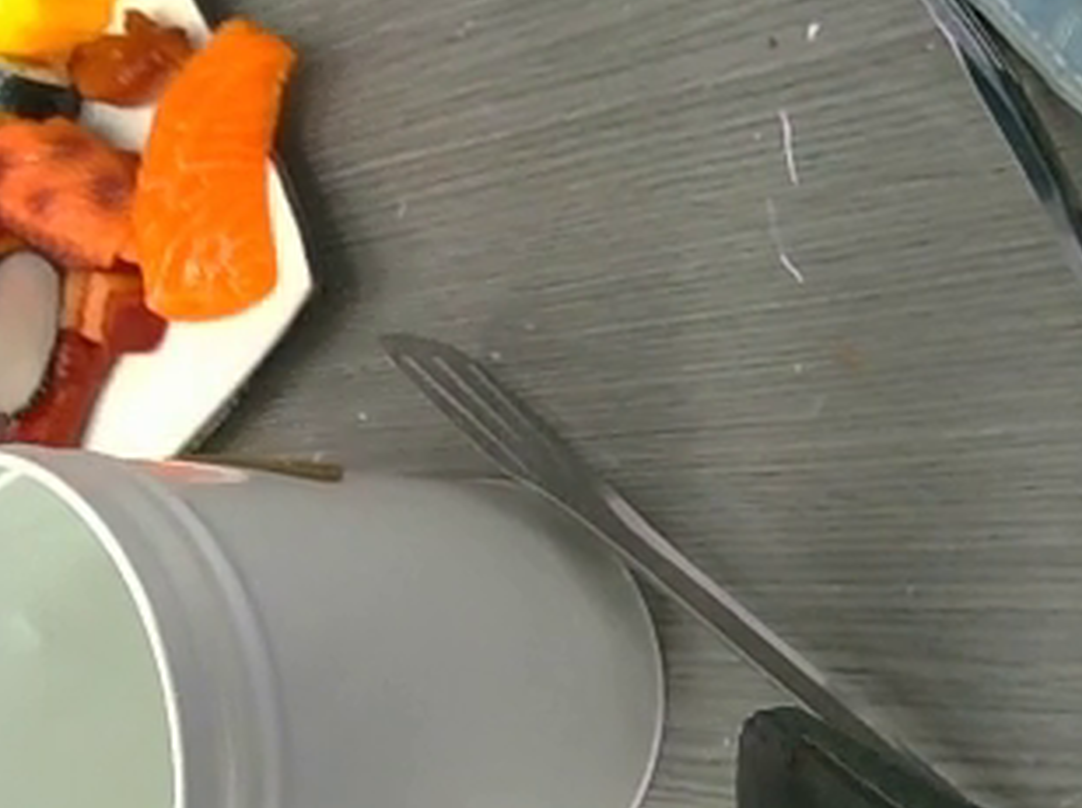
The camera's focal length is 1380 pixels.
Let me know the length of the food at pixel (x=201, y=201). I need it in centimeters. Digits only.
8.0
Tell me if the food at pixel (x=201, y=201) is wider than 4.8 centimetres.
No.
Measure the straight-line distance from the white plate at pixel (x=169, y=397) to the food at pixel (x=201, y=201). I need it in centimeters. Digits only.
6.0
